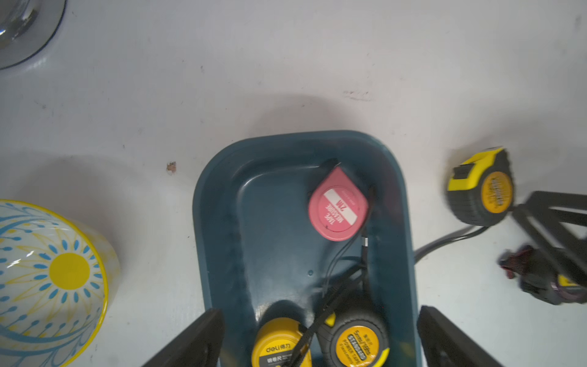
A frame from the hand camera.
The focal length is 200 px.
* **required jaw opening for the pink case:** 5.8 centimetres.
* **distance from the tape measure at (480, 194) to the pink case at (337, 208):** 15.2 centimetres.
